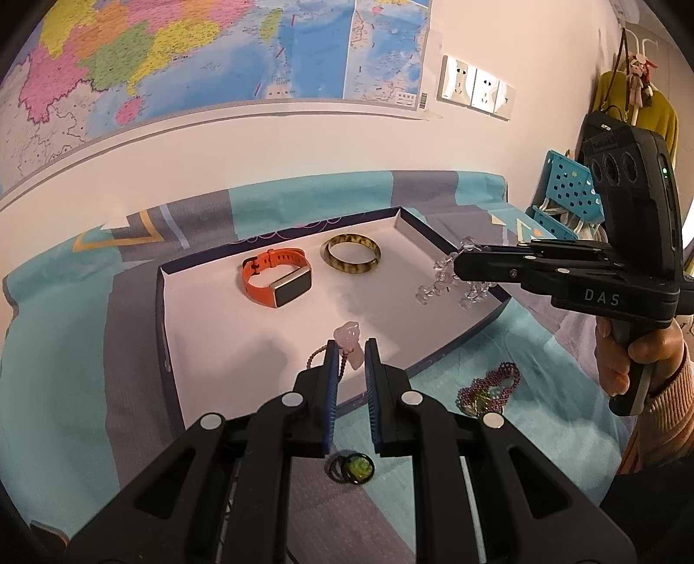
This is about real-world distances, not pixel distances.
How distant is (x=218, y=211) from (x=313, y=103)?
185mm

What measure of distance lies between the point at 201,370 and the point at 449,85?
20.54 inches

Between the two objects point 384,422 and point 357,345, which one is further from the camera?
point 357,345

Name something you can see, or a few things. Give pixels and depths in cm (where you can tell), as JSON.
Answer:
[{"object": "pink stone bracelet", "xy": [349, 341]}, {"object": "clear crystal bead bracelet", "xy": [438, 280]}, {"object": "blue perforated basket", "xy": [564, 191], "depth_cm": 62.8}, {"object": "green bead", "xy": [352, 467], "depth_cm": 13.3}, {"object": "mottled brown bangle", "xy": [350, 260]}, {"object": "purple beaded bracelet", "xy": [490, 388]}]

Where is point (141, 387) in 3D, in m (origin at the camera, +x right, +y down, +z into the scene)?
(-0.162, 0.084, 0.148)

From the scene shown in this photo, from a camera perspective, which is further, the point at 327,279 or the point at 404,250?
the point at 404,250

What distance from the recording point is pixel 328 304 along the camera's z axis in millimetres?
239

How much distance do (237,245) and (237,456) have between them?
21.7 cm

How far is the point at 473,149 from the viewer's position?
47.2 cm

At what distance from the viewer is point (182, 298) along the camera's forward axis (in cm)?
21.8

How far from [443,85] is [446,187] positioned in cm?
20.2

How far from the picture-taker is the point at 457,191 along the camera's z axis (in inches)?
19.50

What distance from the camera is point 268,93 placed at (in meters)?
0.25

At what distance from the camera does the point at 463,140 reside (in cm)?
44.6

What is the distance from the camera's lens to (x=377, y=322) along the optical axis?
0.23 metres

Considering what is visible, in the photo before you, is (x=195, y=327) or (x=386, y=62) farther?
(x=386, y=62)

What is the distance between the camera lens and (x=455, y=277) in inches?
6.68

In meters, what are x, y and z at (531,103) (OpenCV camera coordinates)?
(0.472, -0.456, 0.453)
